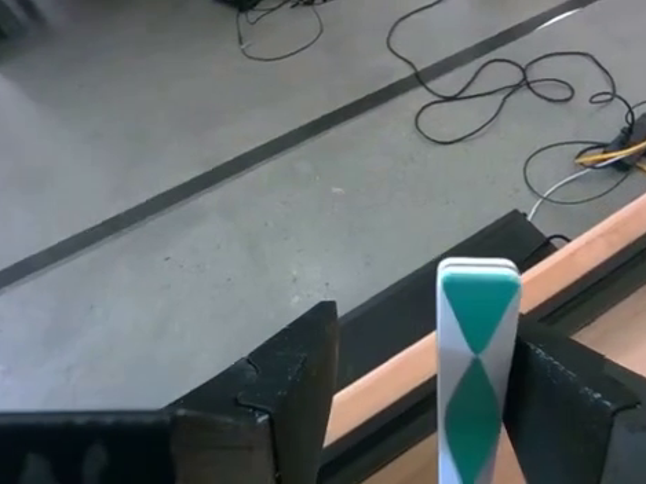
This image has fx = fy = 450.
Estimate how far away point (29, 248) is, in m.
1.488
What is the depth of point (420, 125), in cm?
153.6
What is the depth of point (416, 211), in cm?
136.3
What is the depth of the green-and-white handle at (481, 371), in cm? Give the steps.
True size ≈ 1.3 cm
Edges: (438, 371), (508, 371)
Size in the image = 508 - 438 = 70 px
Distance from the camera = focal length · true size / size in the image = 450 · 1.3 / 70 = 8.4 cm
